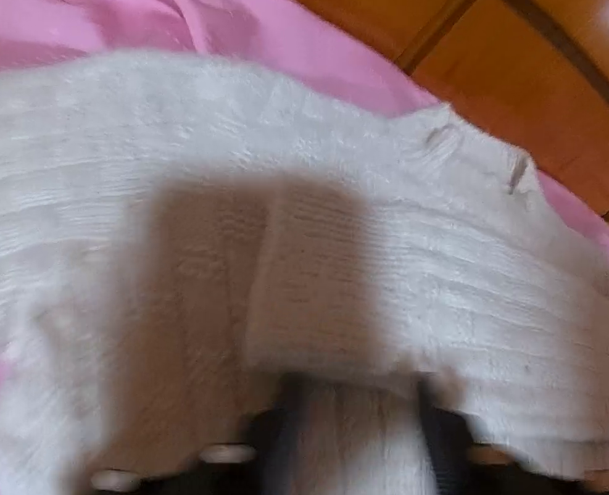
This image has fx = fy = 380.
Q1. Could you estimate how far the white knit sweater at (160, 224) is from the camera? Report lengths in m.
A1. 0.135 m

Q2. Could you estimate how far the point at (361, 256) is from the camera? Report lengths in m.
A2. 0.151 m

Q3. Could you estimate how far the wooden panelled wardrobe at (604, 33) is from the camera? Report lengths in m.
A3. 0.238 m

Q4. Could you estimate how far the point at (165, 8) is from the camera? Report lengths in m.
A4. 0.215 m

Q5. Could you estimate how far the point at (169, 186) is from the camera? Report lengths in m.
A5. 0.145 m

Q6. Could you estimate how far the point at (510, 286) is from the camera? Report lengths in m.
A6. 0.174 m

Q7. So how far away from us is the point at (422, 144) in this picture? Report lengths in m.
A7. 0.237 m

